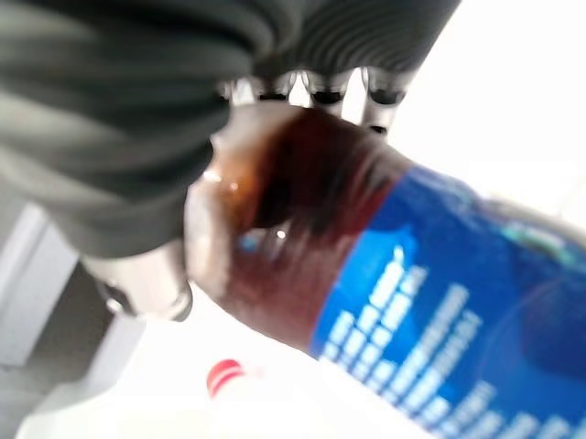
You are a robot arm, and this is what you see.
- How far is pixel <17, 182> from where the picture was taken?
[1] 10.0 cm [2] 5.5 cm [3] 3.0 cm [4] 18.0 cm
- [2]
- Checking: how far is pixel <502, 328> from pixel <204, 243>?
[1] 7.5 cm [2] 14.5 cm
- [1]
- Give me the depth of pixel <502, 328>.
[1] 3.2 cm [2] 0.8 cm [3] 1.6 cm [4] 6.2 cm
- [4]
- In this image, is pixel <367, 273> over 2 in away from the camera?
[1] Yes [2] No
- [1]
